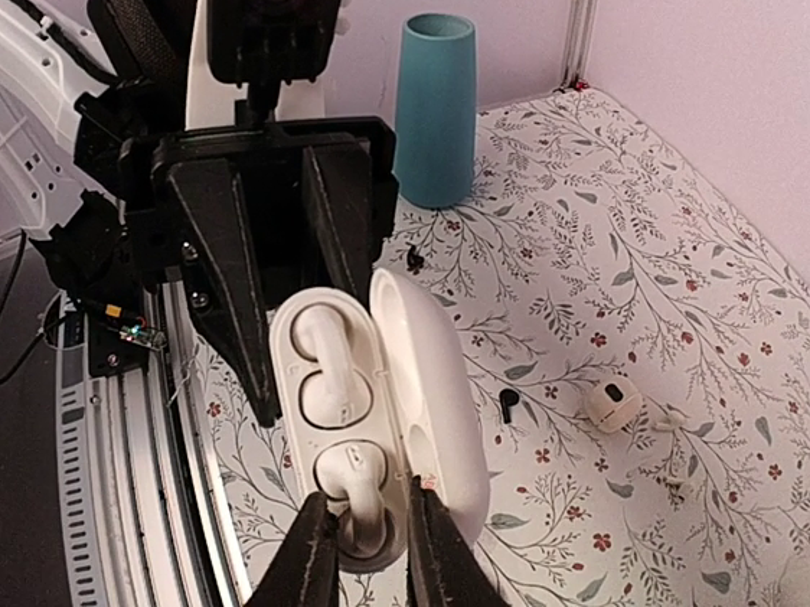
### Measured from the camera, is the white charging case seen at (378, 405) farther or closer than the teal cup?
closer

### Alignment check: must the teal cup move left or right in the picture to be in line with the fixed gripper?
left

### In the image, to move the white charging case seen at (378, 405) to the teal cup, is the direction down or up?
up

